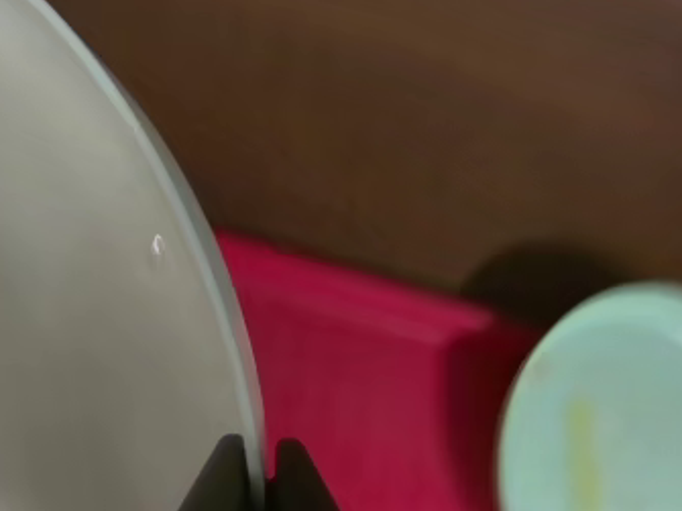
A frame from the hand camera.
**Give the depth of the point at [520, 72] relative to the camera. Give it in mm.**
450 millimetres

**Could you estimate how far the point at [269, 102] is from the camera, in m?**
0.374 metres

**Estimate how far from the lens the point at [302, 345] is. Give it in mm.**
342 millimetres

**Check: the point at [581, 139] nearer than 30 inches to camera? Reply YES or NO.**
YES

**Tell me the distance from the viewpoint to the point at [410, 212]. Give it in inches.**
15.3 inches

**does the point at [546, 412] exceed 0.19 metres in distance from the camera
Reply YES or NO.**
YES

